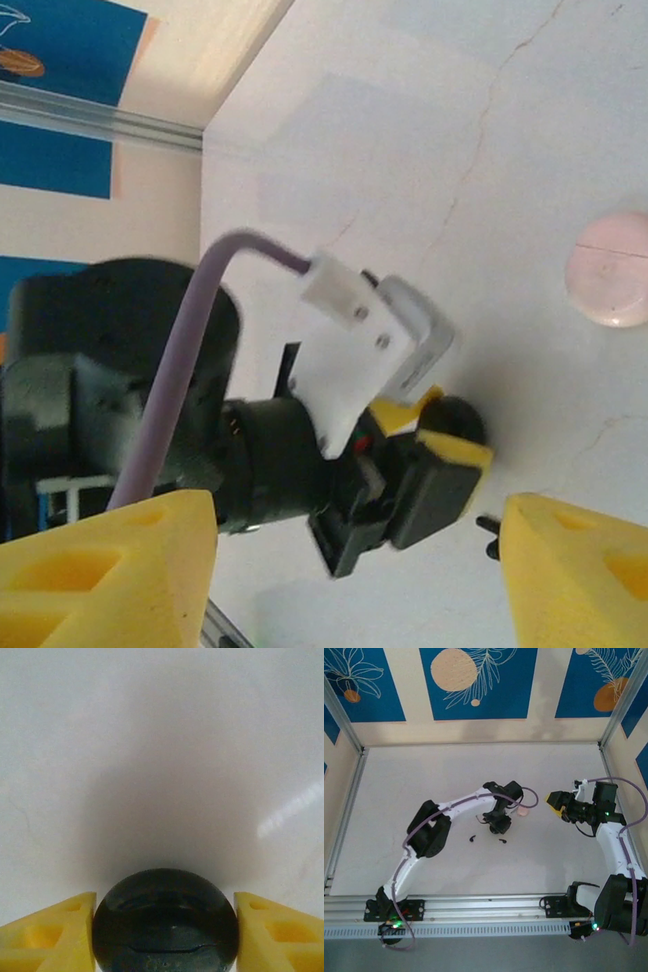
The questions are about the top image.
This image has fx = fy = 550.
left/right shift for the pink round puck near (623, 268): Right by 0.110 m.
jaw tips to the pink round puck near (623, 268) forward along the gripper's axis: 0.143 m.
